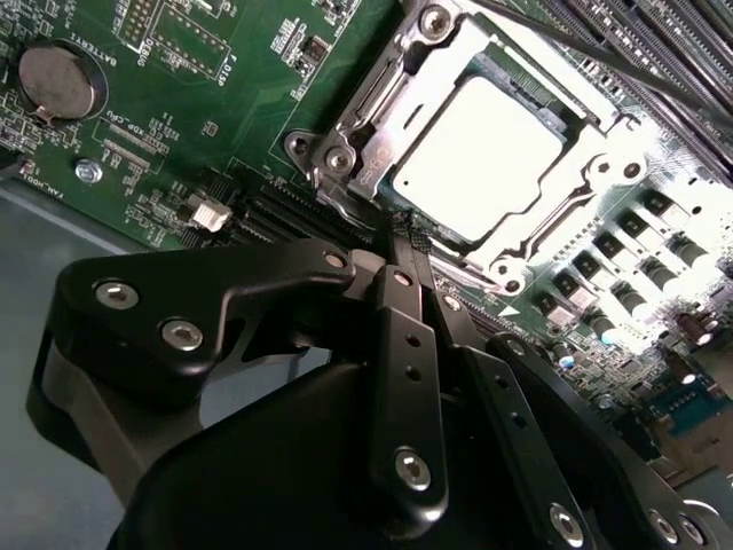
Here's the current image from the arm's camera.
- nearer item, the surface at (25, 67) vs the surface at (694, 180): The surface at (25, 67)
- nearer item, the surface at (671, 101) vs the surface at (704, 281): The surface at (671, 101)
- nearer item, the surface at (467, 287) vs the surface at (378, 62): The surface at (378, 62)
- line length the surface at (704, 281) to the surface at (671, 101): 0.078 m
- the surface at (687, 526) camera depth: 0.079 m
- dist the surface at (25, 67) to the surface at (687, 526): 0.188 m
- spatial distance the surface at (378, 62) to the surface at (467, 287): 0.087 m
